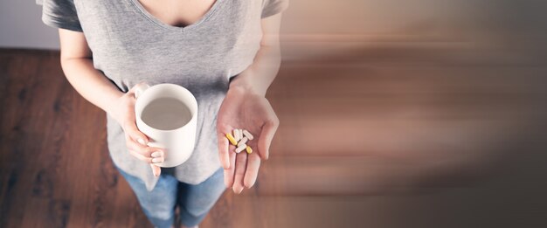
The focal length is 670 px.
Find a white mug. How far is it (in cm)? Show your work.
Pixel: (167, 134)
Edges: (154, 86), (183, 162)
Size in pixels = sqrt((183 - 154)^2 + (162 - 86)^2) = 81 px
True size: about 10.5 cm
Distance = focal length * true size / size in pixels = 670 * 10.5 / 81 = 86.9 cm
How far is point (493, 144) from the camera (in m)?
0.550
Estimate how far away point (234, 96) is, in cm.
92.5
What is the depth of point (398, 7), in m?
0.581
